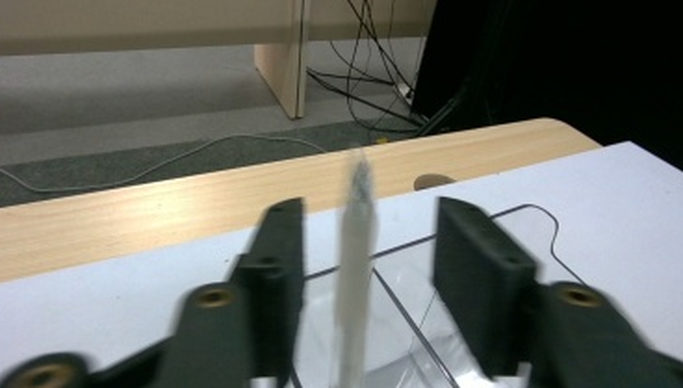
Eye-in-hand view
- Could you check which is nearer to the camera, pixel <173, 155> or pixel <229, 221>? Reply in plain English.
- It looks like pixel <229, 221> is nearer.
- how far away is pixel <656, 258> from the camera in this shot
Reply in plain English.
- Somewhere near 31.2 cm.
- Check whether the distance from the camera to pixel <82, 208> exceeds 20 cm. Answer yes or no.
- Yes.
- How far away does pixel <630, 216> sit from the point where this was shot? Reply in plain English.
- Around 34.9 cm.
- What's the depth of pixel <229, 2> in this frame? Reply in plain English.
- Roughly 134.8 cm.
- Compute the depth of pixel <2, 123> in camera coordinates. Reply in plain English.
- About 145.0 cm.
